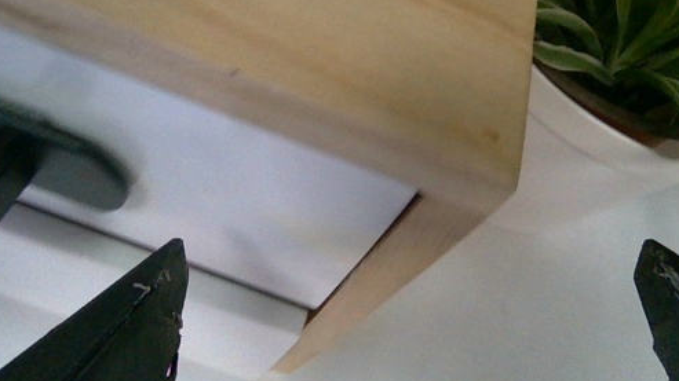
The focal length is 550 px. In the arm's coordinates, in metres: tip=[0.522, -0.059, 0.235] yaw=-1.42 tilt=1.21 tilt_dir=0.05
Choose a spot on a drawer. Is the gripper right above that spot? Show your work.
Drawer: at (276, 215)
Going straight down, the gripper lands at: (400, 254)
Error right in the image ≈ -0.023 m
Error up in the image ≈ 0.012 m
Image right, in the arm's axes = (cos(yaw), sin(yaw)) = (cos(-1.42), sin(-1.42)) = (0.150, -0.989)
Image up, in the arm's axes = (-sin(yaw), cos(yaw)) = (0.989, 0.150)
Move = error right × image right + error up × image up = -0.023 × (0.150, -0.989) + 0.012 × (0.989, 0.150) = (0.008, 0.025) m
Target = tip + move = (0.522, -0.059) + (0.008, 0.025) = (0.530, -0.034) m
Distance to move = √(0.008² + 0.025²) = 0.026 m
Lined up (within 0.02 m)? 0.026 ≥ 0.02, so no
